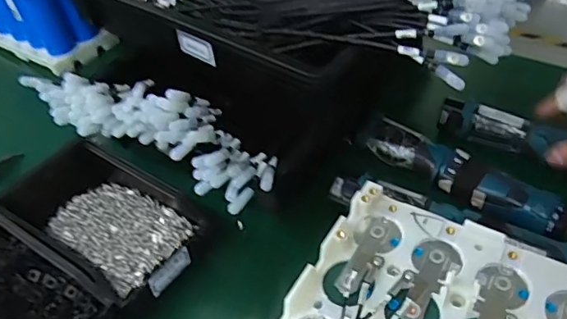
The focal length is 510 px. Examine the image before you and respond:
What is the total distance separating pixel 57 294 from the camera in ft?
1.512

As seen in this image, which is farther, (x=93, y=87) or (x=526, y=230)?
(x=93, y=87)

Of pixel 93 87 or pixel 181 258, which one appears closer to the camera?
pixel 181 258

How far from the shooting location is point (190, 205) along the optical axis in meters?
0.501

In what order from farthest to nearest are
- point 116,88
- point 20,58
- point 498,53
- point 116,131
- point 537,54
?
1. point 537,54
2. point 20,58
3. point 116,88
4. point 116,131
5. point 498,53

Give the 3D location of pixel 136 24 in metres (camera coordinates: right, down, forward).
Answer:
(-0.173, -0.162, 0.626)

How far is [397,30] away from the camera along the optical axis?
470mm

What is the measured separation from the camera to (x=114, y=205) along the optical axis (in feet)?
1.737

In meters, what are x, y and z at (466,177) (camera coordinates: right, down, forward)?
(0.191, 0.019, 0.523)

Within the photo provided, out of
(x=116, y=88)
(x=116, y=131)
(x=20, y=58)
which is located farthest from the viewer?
(x=20, y=58)

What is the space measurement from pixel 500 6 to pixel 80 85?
420 mm

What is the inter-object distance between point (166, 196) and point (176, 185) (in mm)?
22

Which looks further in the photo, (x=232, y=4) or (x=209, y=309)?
(x=232, y=4)

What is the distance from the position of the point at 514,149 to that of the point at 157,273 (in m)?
0.400

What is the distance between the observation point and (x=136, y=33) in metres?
0.651

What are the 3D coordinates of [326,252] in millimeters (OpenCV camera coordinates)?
(28, 59, 330)

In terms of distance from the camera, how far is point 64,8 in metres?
0.747

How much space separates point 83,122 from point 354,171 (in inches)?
11.26

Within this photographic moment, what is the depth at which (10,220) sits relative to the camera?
49.0cm

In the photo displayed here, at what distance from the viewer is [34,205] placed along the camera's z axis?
0.547 meters

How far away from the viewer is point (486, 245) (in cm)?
32.9

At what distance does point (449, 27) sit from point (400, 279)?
24.6 centimetres

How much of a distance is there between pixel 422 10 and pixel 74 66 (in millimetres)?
528
